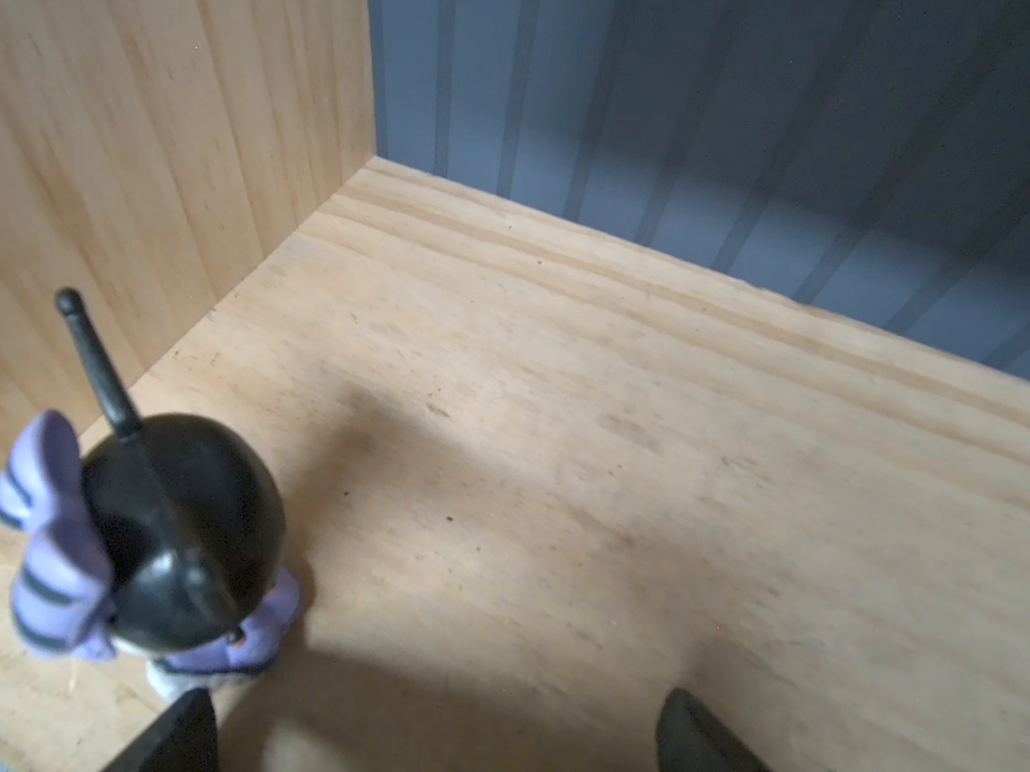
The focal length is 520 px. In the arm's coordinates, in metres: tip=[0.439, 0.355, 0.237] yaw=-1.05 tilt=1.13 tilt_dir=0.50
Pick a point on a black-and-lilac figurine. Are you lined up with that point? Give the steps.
Black-and-lilac figurine: at (153, 574)
Where the gripper would land if it went straight down: (432, 724)
Offset right in the image: about -0.039 m
Offset up in the image: about 0.010 m
Image right, in the arm's axes = (cos(yaw), sin(yaw)) = (cos(-1.05), sin(-1.05)) = (0.498, -0.867)
Image up, in the arm's axes = (-sin(yaw), cos(yaw)) = (0.867, 0.498)
Move = offset right * image right + offset up * image up = -0.039 * (0.498, -0.867) + 0.010 * (0.867, 0.498) = (-0.011, 0.039) m
Goal = tip + move = (0.439, 0.355) + (-0.011, 0.039) = (0.428, 0.394) m
Distance to move = sqrt((-0.011)^2 + 0.039^2) = 0.041 m
Lined up (within 0.02 m)? 0.041 >= 0.02, so no
